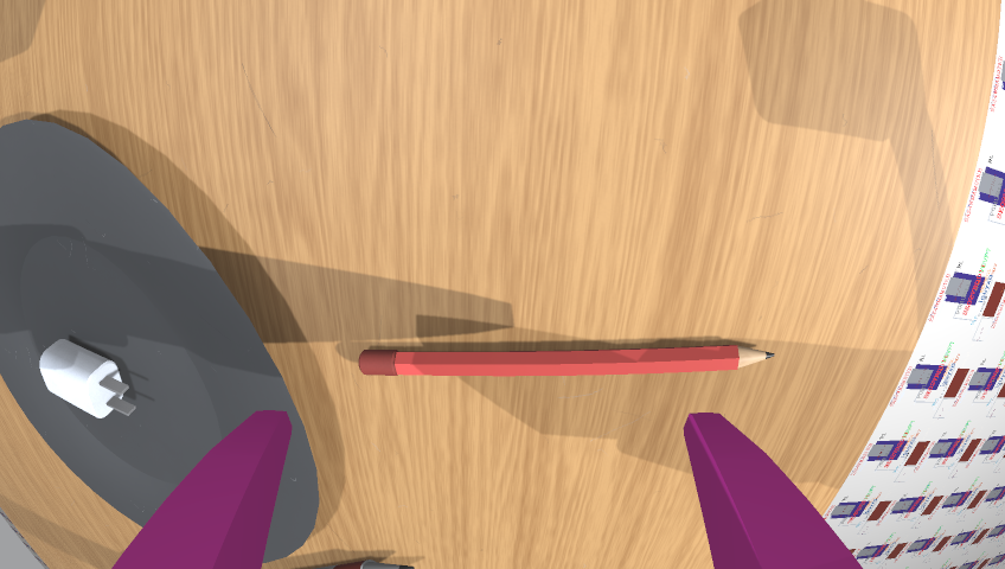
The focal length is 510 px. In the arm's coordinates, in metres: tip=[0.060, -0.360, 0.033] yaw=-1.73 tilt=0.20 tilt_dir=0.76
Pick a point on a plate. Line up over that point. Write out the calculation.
Plate: pixel (136, 317)
Spot straight below the gripper: (512, 324)
Gap right in the picture ≈ -0.159 m
Gap up in the picture ≈ -0.013 m
Picture right, in the arm's axes = (cos(yaw), sin(yaw)) = (cos(-1.73), sin(-1.73)) = (-0.159, -0.987)
Picture up, in the arm's axes = (-sin(yaw), cos(yaw)) = (0.987, -0.159)
Move = gap right · picture right + gap up · picture up = -0.159 · (-0.159, -0.987) + (-0.013) · (0.987, -0.159) = (0.012, 0.159) m
New position = tip + move = (0.060, -0.360) + (0.012, 0.159) = (0.072, -0.201) m
Length of the move = √(0.012² + 0.159²) = 0.159 m
Already lined up (within 0.02 m)? 0.159 ≥ 0.02, so no
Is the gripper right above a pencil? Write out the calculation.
Pencil: pixel (558, 362)
Spot straight below the gripper: (512, 324)
Gap right in the picture ≈ 0.015 m
Gap up in the picture ≈ -0.007 m
Picture right, in the arm's axes = (cos(yaw), sin(yaw)) = (cos(-1.73), sin(-1.73)) = (-0.159, -0.987)
Picture up, in the arm's axes = (-sin(yaw), cos(yaw)) = (0.987, -0.159)
Move = gap right · picture right + gap up · picture up = 0.015 · (-0.159, -0.987) + (-0.007) · (0.987, -0.159) = (-0.009, -0.014) m
New position = tip + move = (0.060, -0.360) + (-0.009, -0.014) = (0.051, -0.374) m
Length of the move = √((-0.009)² + (-0.014)²) = 0.017 m
Lined up (within 0.02 m)? 0.017 < 0.02, so yes
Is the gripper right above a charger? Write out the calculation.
Charger: pixel (84, 378)
Spot straight below the gripper: (512, 324)
Gap right in the picture ≈ -0.191 m
Gap up in the picture ≈ -0.038 m
Picture right, in the arm's axes = (cos(yaw), sin(yaw)) = (cos(-1.73), sin(-1.73)) = (-0.159, -0.987)
Picture up, in the arm's axes = (-sin(yaw), cos(yaw)) = (0.987, -0.159)
Move = gap right · picture right + gap up · picture up = -0.191 · (-0.159, -0.987) + (-0.038) · (0.987, -0.159) = (-0.007, 0.195) m
New position = tip + move = (0.060, -0.360) + (-0.007, 0.195) = (0.053, -0.165) m
Length of the move = √((-0.007)² + 0.195²) = 0.195 m
Lined up (within 0.02 m)? 0.195 ≥ 0.02, so no
